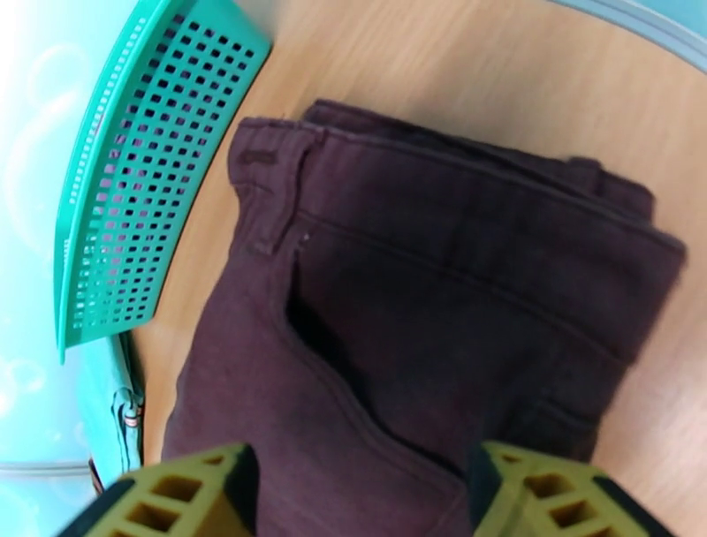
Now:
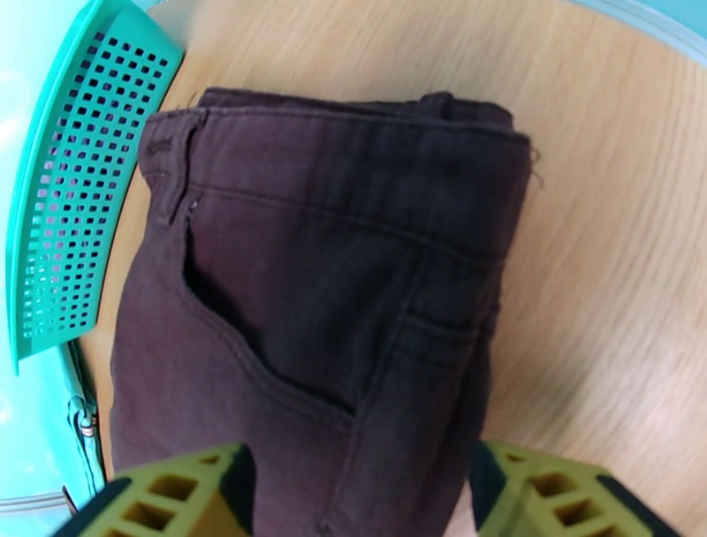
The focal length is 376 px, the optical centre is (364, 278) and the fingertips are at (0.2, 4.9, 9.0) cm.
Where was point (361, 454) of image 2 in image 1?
[460, 512]
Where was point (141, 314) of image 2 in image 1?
[224, 339]
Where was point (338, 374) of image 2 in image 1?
[457, 442]
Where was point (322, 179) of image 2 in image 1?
[468, 242]
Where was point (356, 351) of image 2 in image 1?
[481, 423]
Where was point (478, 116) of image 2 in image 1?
[630, 199]
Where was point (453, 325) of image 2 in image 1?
[588, 418]
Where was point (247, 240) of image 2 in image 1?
[370, 290]
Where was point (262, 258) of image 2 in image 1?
[386, 312]
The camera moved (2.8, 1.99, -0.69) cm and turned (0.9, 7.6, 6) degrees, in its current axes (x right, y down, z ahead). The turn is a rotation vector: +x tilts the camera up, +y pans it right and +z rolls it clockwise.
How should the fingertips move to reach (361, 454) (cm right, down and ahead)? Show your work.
Match in image 1: (460, 512)
Lens distortion: too large to triangulate
Depth ≈ 10.9 cm
Right of the camera ≈ -0.1 cm
Down from the camera ≈ 5.6 cm
From the fingertips = (right, down, depth) − fingertips = (-0.1, 5.6, 10.9) − (0.2, 4.9, 9.0) = (-0.3, 0.7, 1.9) cm
If I closed now, would that point be between the fingertips? maybe
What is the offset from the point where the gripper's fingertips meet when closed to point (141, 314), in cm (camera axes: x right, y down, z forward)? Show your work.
Match in image 1: (224, 339)
Lens distortion: small
Without the rotation = (224, 339) rotated by (-0.9, -7.6, -6) degrees = (172, 367)
Parallax in y = 367 − 314 = 53 px
Pixels from centre = 367 − 278 = 89 px
Depth = (focal length × move down − pixels from centre × move ahead) / parallax = (376 × 1.99 − 89 × (-0.69)) / 53 = (748.24 − (-61.41)) / 53 = 809.65 / 53 = 15.3 cm
Right of the camera ≈ -10.6 cm
Down from the camera ≈ 1.7 cm
From the fingertips = (right, down, depth) − fingertips = (-10.6, 1.7, 15.3) − (0.2, 4.9, 9.0) = (-10.8, -3.2, 6.3) cm
If I closed now, would that point be between the fingertips? no
